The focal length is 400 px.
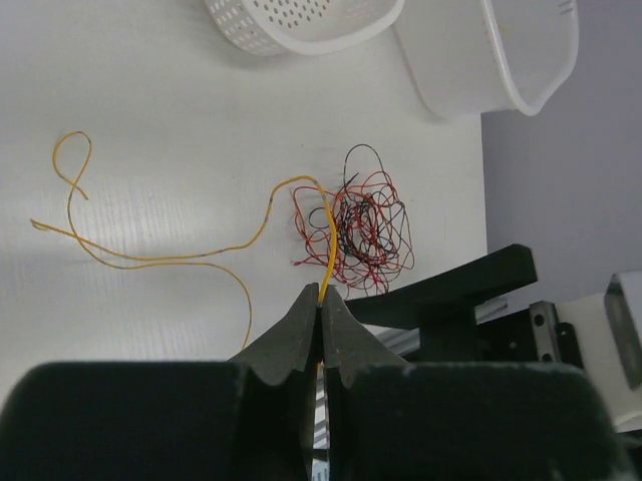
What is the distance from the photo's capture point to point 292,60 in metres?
0.451

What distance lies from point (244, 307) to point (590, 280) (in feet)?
2.096

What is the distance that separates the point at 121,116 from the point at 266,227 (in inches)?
6.81

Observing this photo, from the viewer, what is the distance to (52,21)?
1.012 ft

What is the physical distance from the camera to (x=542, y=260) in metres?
0.749

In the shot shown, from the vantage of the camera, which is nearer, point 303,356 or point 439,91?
point 303,356

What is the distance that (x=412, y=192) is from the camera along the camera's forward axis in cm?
59.5

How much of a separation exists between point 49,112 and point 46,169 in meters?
0.045

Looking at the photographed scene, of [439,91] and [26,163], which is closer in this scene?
[26,163]

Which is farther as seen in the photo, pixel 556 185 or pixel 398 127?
pixel 556 185

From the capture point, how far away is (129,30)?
34.3 cm

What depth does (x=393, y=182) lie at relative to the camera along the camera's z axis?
56.7 centimetres

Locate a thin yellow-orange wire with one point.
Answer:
[332,252]

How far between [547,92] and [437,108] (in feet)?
0.557

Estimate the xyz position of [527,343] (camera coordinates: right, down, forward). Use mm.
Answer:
(121, 51, 216)

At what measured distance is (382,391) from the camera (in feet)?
0.102

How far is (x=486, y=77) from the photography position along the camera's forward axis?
48.9cm

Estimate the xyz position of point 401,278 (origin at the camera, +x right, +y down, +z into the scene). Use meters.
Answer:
(0.133, 0.040, 0.582)
